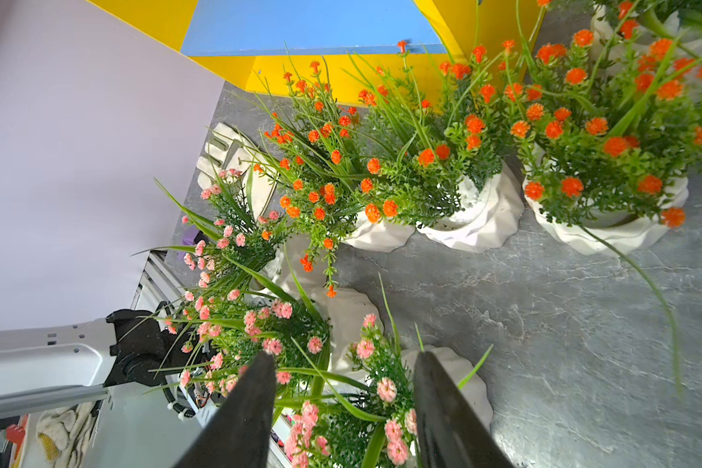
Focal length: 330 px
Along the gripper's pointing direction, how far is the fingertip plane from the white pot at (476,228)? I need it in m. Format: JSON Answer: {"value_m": 0.148}
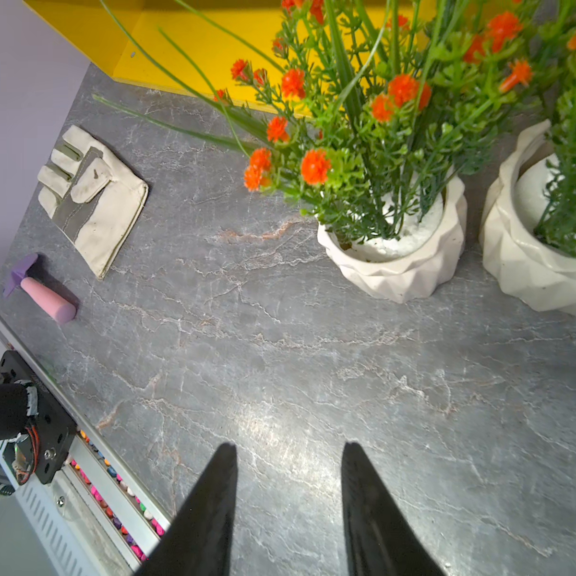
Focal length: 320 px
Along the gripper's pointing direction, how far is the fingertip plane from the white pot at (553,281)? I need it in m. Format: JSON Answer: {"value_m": 0.076}
